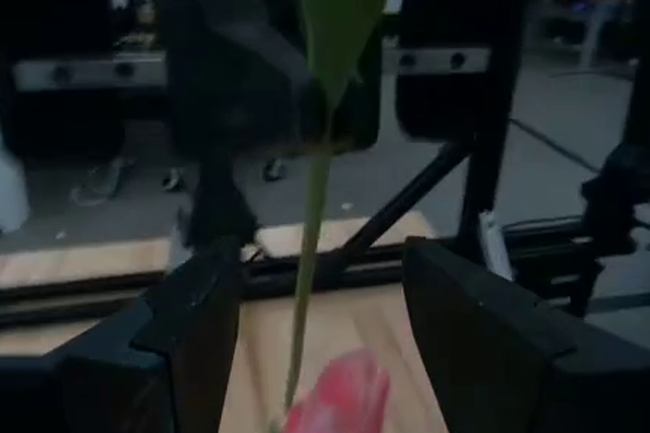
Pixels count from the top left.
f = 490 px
Q1. Could you estimate how far the pink bloom near (337, 399) is from the fingertips of the gripper?
[A] 8.1 centimeters
[B] 11.5 centimeters
[C] 16.3 centimeters
A1. [A] 8.1 centimeters

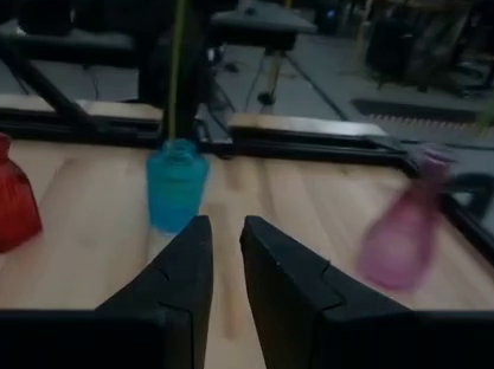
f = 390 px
Q2. Could you estimate how far the teal vase near (174, 186) is from the fingertips of the gripper?
[A] 55.9 centimeters
[B] 15.1 centimeters
[C] 29.0 centimeters
[D] 107.7 centimeters
A2. [C] 29.0 centimeters

